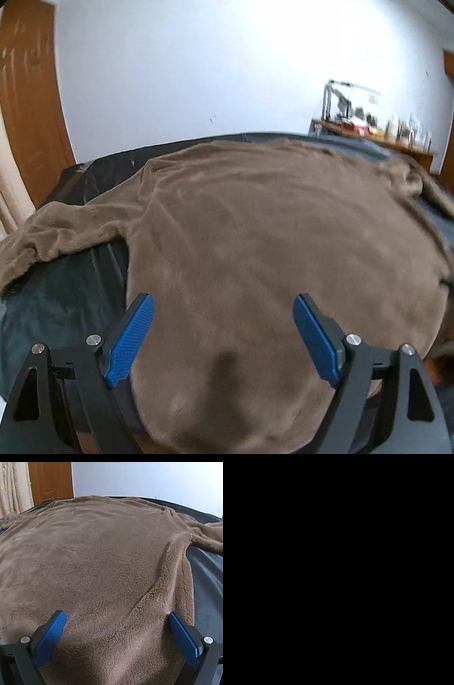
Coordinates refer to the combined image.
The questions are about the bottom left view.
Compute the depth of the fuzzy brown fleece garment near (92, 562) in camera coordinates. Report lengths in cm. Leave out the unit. 17.5
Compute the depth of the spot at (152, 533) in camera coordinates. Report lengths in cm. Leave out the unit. 23.0
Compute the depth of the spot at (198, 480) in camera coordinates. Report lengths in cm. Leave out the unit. 109.9
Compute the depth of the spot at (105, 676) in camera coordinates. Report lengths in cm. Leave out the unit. 7.3
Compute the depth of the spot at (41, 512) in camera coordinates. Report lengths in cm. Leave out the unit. 42.4
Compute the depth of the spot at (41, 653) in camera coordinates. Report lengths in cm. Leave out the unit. 6.3
